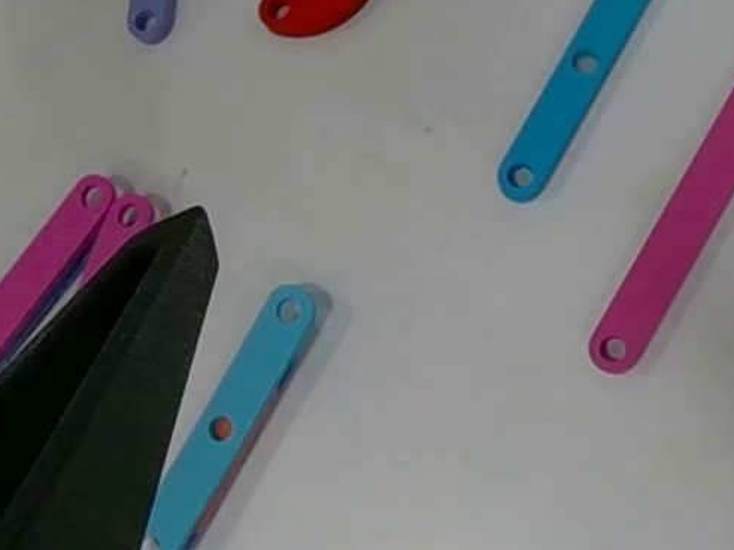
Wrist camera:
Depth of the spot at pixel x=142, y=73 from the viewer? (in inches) Maybe 17.3 inches.
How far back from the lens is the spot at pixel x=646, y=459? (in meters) It's about 0.328 meters away.
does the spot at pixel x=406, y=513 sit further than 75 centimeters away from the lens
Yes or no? no
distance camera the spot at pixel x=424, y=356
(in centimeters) About 36.5 centimeters from the camera.
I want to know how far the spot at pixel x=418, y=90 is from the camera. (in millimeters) About 392 millimeters.
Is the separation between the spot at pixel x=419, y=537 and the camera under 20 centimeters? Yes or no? no
